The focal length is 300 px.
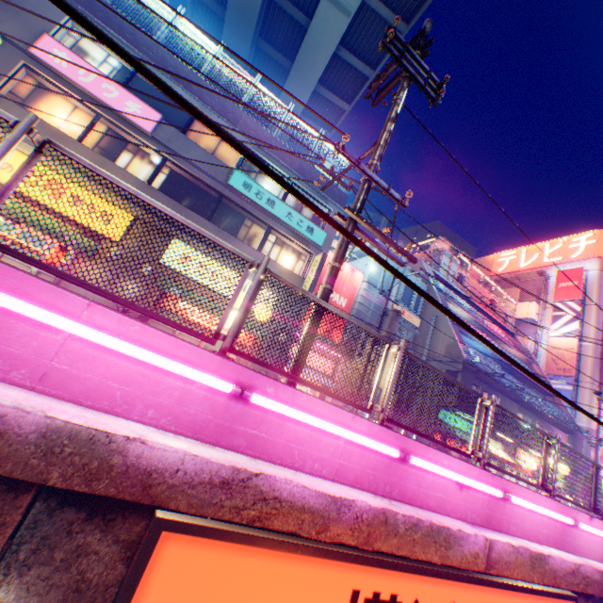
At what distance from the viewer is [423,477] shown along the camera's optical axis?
412 cm

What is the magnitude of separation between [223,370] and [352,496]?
70.7 inches

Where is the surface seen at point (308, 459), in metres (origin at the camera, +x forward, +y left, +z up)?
(3.34, -0.08, -1.75)

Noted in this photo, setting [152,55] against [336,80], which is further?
[336,80]

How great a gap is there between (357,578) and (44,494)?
282 cm

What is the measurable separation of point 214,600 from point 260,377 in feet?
5.73

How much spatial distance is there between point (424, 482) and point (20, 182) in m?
5.74

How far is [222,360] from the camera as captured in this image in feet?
9.86

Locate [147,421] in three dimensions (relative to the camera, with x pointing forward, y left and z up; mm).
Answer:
(2641, 1349, -1052)

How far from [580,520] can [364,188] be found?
7842mm

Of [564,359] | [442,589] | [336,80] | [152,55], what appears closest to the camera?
[442,589]

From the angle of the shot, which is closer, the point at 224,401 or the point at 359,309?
the point at 224,401

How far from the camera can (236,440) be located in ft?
9.79

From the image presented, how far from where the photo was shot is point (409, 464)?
13.2 ft

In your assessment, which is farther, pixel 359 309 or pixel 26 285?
pixel 359 309

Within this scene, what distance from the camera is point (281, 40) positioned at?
74.9ft

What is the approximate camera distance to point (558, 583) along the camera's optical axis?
4.48m

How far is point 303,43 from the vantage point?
2091cm

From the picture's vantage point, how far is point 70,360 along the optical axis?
2.43m

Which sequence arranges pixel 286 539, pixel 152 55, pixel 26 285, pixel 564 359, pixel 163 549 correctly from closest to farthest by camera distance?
pixel 163 549
pixel 26 285
pixel 286 539
pixel 152 55
pixel 564 359

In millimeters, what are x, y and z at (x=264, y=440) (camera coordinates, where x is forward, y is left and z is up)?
(3121, 385, -1439)

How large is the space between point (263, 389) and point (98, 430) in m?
1.49

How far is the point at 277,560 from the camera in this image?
259cm
